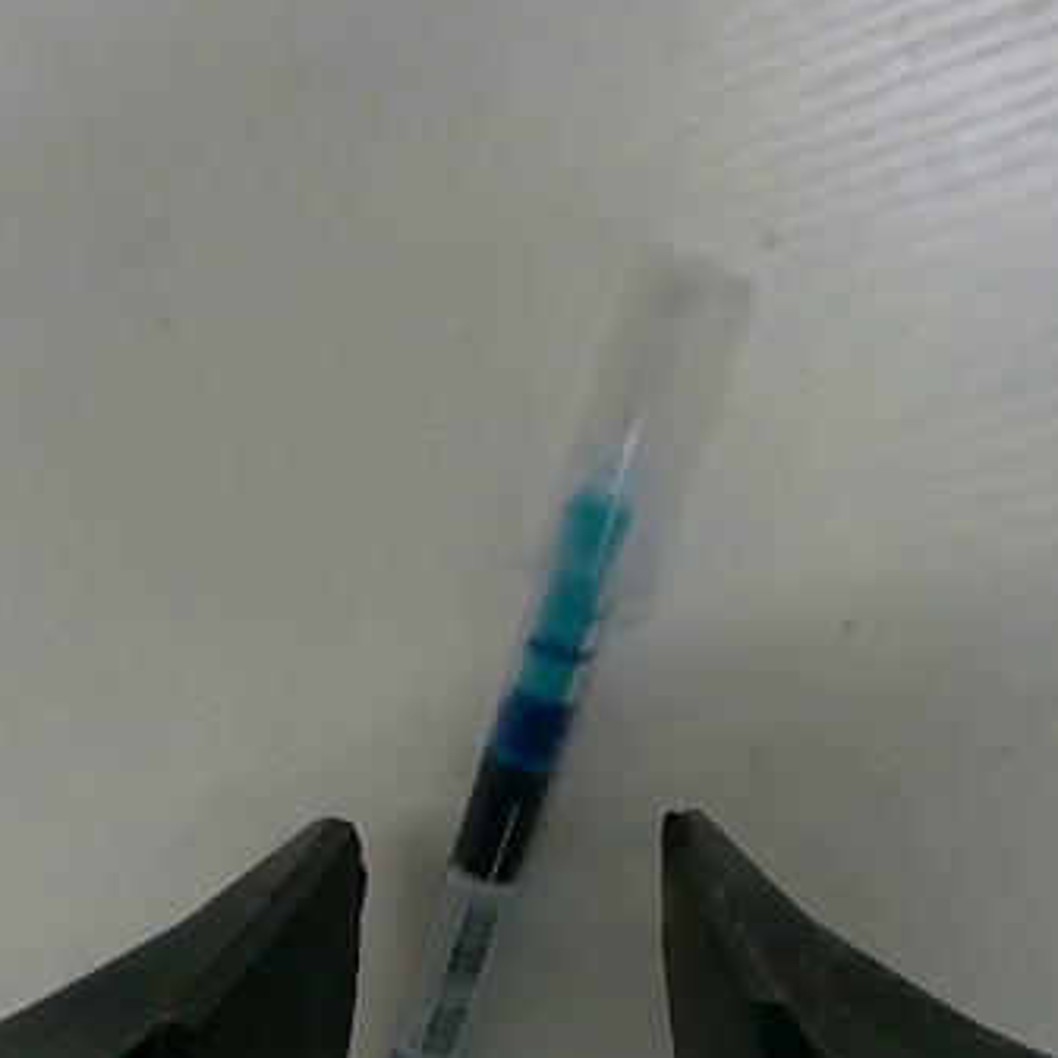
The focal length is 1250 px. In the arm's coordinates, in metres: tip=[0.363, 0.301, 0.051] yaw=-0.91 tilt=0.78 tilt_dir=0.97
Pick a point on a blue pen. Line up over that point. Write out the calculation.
Blue pen: at (615, 467)
Going straight down, the gripper lands at: (552, 807)
Error right in the image ≈ 0.009 m
Error up in the image ≈ 0.045 m
Image right, in the arm's axes = (cos(yaw), sin(yaw)) = (cos(-0.91), sin(-0.91)) = (0.614, -0.790)
Image up, in the arm's axes = (-sin(yaw), cos(yaw)) = (0.790, 0.614)
Move = error right × image right + error up × image up = 0.009 × (0.614, -0.790) + 0.045 × (0.790, 0.614) = (0.041, 0.021) m
Goal = tip + move = (0.363, 0.301) + (0.041, 0.021) = (0.404, 0.322) m
Distance to move = √(0.041² + 0.021²) = 0.046 m
Lined up before the move (within 0.02 m)? 0.046 ≥ 0.02, so no
